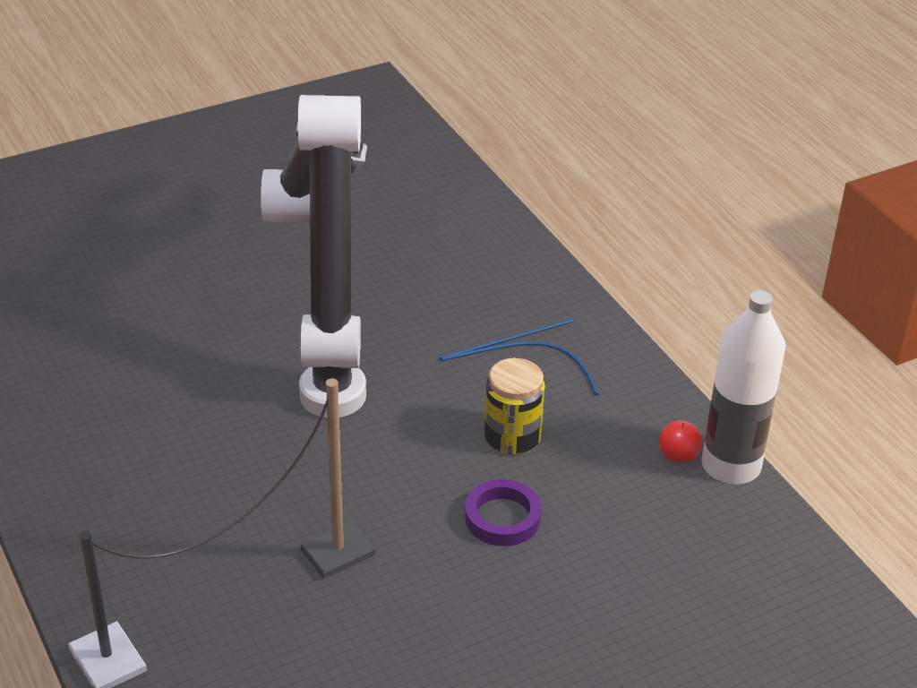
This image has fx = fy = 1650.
### Estimate the camera's range to the jar seen at <514, 406>. Use cm.
235

### Tell me which of point <889, 597> and point <362, 306> sits nearer to the lens.
point <889, 597>

### Please report the distance between the lens and the bottle seen at <744, 393>. Use cm.
227

